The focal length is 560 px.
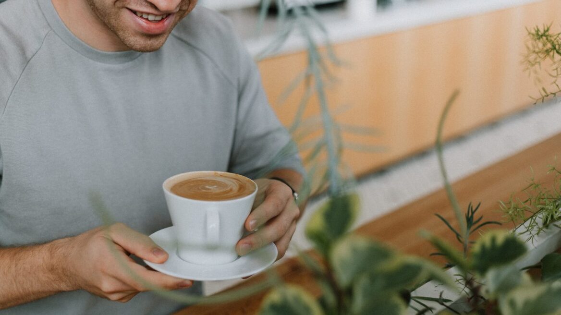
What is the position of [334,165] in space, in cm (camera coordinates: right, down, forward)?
(3, 0, 29)

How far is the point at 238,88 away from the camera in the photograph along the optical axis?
122 cm

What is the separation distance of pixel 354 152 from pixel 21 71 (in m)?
2.20

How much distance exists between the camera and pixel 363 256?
0.28 meters

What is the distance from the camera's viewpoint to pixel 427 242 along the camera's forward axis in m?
0.89

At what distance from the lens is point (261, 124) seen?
48.4 inches

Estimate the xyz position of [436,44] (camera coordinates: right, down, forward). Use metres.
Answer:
(0.92, -0.66, 3.26)

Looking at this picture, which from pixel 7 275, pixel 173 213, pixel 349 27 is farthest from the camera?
pixel 349 27

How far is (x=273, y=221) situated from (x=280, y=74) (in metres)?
1.80

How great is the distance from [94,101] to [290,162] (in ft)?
1.29

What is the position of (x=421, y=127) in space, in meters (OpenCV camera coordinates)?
(0.84, -0.18, 3.32)

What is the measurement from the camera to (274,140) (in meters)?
1.20

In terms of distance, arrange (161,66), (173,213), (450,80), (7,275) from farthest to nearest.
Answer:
1. (450,80)
2. (161,66)
3. (7,275)
4. (173,213)

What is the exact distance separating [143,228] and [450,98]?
0.88 meters

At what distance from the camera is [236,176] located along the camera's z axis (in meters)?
0.77

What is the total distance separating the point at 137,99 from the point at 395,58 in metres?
2.24

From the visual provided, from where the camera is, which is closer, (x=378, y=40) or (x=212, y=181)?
(x=212, y=181)

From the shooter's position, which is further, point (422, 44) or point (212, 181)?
point (422, 44)

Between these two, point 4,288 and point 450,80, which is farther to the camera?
point 450,80

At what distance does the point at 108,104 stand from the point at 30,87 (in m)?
0.14

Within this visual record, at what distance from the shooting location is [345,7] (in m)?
3.12

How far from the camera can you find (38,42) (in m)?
0.98

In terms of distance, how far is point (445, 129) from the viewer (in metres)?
3.45
